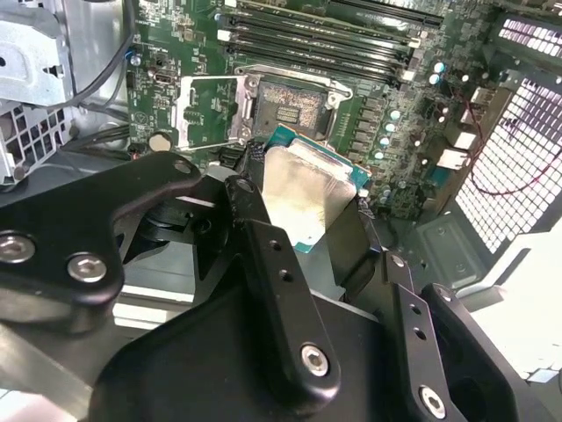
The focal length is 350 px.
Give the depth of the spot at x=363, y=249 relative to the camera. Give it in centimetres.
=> 12.5 centimetres.
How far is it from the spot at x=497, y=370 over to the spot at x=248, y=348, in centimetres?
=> 6.4 centimetres.
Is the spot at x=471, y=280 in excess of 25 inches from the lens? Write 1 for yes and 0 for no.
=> 0
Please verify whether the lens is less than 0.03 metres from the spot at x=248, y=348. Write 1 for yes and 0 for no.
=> 0
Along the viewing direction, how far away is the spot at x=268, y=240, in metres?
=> 0.087 metres.
